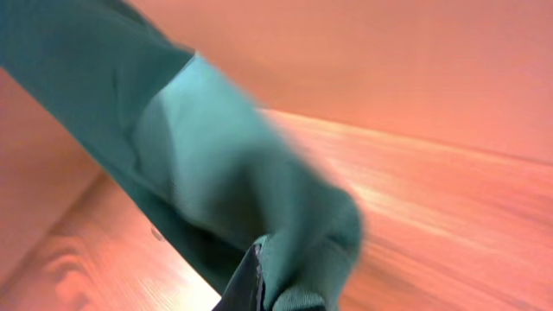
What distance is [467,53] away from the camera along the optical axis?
363 mm

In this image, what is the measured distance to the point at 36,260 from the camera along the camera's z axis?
762mm

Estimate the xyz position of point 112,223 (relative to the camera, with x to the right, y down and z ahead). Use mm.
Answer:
(-426, 182, 736)

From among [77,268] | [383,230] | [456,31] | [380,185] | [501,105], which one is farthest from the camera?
[77,268]

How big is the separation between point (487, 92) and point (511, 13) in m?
0.121

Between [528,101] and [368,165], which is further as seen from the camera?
[368,165]

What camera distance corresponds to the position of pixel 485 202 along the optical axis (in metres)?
0.443

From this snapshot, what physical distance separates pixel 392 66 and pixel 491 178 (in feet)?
0.819

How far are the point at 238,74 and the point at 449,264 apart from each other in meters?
0.594

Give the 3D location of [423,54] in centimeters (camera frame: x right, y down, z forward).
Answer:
(21.4, -14.3, 39.8)

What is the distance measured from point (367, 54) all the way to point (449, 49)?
4.63 inches

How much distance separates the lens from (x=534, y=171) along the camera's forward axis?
17.43 inches

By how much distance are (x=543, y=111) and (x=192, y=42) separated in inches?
27.40

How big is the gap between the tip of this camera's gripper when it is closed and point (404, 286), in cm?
41.2

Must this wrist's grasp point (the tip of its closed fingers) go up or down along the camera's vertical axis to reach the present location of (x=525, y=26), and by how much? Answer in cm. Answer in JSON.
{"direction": "up", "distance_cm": 17.6}

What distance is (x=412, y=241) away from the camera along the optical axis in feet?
1.474

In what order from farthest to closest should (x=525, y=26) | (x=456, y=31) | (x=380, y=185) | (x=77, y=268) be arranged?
(x=77, y=268)
(x=380, y=185)
(x=456, y=31)
(x=525, y=26)

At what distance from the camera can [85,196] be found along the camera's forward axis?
0.853m

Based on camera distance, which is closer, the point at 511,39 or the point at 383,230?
the point at 511,39

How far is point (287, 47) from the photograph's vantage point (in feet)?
1.757

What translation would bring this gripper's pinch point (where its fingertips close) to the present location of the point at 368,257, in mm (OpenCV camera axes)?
(156, 136, 365)

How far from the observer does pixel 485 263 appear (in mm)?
399

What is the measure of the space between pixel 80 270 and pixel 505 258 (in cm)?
86.0

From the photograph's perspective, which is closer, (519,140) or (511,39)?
(511,39)

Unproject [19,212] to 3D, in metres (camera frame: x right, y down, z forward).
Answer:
(-0.690, 0.156, 0.752)

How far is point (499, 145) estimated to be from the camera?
0.459 m

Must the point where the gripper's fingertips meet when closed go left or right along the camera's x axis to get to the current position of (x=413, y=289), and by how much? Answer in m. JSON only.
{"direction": "right", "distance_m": 0.207}
